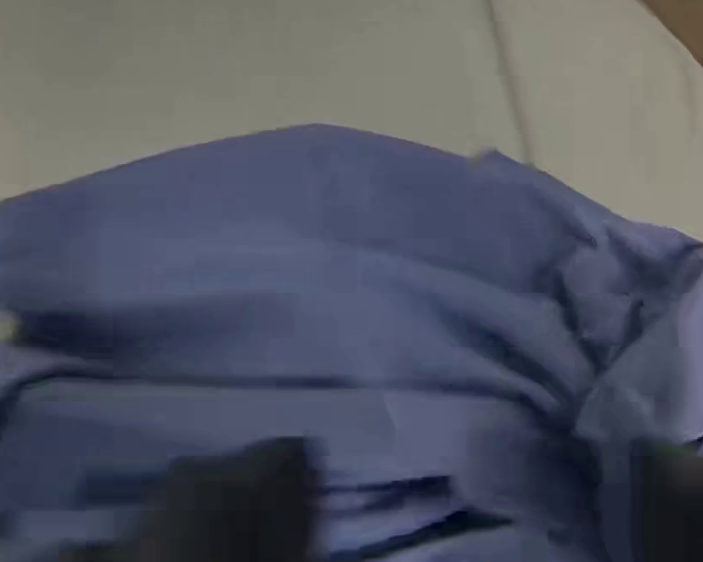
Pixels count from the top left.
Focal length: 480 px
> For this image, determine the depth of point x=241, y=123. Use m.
0.292
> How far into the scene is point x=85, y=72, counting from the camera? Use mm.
294
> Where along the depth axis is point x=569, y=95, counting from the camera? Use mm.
376
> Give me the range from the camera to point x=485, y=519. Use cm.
18.8
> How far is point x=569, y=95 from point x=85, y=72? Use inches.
15.5
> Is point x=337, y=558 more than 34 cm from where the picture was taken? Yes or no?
no
